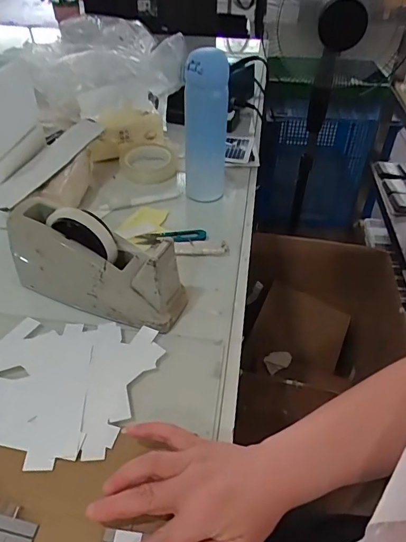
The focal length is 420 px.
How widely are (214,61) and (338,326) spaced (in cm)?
79.8

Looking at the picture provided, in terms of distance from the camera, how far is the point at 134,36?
1.25 metres

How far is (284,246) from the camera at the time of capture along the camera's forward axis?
1.03m

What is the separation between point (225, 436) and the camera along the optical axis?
410 mm

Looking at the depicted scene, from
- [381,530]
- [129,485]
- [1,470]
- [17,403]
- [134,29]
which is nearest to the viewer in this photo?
[381,530]

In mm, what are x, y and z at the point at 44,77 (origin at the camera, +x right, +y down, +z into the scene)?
(-338, -413, 896)

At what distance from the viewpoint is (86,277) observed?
0.49 meters

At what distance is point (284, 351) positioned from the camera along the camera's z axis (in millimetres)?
1125

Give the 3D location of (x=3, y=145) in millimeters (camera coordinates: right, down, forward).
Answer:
(-283, -177, 596)

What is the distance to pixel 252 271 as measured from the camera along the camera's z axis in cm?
108.4

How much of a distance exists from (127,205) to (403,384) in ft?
1.58

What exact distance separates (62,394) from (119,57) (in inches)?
27.68

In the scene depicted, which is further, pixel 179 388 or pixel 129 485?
pixel 179 388

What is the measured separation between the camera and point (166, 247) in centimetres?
45.8

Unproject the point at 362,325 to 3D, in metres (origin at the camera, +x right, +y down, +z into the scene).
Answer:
(0.429, 0.145, 1.128)

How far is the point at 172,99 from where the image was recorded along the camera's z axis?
93.2 cm

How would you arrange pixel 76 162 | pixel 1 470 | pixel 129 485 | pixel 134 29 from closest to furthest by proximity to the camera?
pixel 129 485
pixel 1 470
pixel 76 162
pixel 134 29

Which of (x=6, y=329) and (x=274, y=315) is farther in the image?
(x=274, y=315)

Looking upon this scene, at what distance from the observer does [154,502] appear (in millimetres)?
321

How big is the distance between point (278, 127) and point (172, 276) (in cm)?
128.8

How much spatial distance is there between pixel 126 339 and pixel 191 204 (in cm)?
30.0

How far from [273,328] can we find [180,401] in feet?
2.40

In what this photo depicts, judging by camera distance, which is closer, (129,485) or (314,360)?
(129,485)
